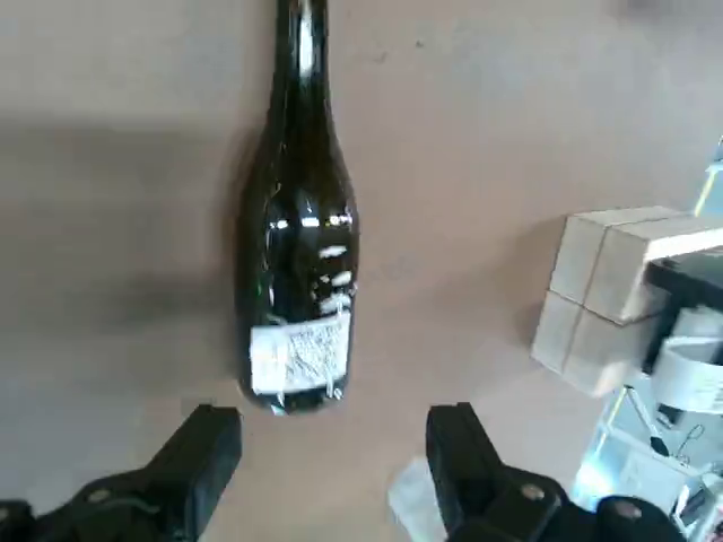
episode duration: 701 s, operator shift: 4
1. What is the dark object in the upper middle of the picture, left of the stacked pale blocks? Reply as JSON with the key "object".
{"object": "glass bottle"}
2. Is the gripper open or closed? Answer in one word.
Open
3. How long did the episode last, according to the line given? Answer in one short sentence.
The episode lasted 701 s.
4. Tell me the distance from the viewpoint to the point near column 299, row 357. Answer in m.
Close to 0.283 m.
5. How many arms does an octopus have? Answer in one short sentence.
An octopus has eight arms.
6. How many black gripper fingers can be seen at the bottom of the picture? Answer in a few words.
Two gripper fingers
